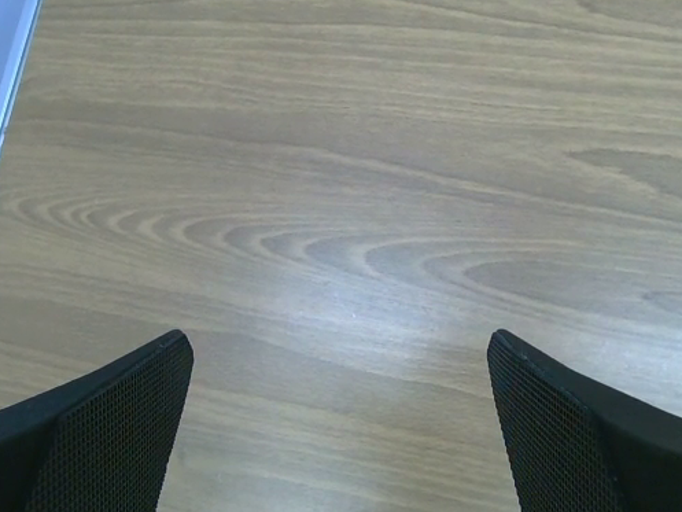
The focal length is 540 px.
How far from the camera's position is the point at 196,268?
0.33 meters

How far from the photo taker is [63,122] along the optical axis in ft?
1.18

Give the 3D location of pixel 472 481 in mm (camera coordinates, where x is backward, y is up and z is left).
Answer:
(-279, -120, -70)

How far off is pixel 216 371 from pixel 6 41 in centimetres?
29.6

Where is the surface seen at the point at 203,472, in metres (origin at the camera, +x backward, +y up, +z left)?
(-0.305, -0.124, 0.079)

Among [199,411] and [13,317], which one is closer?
[199,411]

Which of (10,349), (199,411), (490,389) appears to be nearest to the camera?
(490,389)

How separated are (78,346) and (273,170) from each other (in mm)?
161

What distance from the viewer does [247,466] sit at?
0.30m

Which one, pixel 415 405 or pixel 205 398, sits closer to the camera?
pixel 415 405

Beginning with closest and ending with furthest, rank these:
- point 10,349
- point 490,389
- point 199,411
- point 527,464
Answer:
point 527,464 → point 490,389 → point 199,411 → point 10,349

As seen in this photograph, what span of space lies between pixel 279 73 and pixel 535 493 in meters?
0.29

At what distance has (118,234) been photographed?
0.34m

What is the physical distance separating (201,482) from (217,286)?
11.3cm

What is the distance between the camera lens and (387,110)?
0.32 m

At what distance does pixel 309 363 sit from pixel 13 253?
0.21 m

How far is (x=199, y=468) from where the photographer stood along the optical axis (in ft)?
1.00

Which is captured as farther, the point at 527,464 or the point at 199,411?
the point at 199,411

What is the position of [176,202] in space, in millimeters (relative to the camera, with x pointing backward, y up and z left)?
(-336, 33, 101)

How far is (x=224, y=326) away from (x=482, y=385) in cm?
15.1

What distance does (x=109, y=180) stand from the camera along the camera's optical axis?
1.139 feet

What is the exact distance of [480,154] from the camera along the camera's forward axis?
1.012 ft

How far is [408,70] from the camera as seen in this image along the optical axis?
0.33 meters
